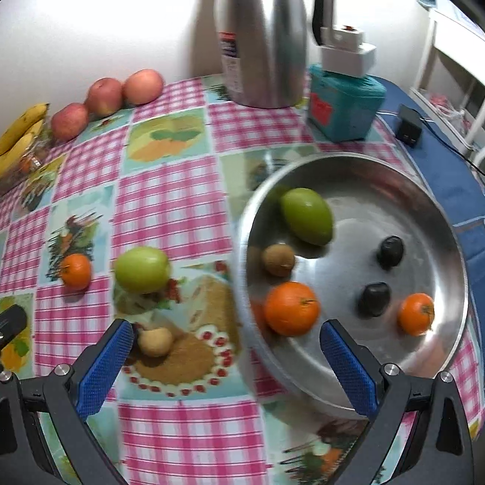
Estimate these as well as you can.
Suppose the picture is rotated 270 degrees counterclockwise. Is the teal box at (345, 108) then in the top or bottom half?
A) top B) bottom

B

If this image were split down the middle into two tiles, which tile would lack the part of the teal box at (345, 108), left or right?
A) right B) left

B

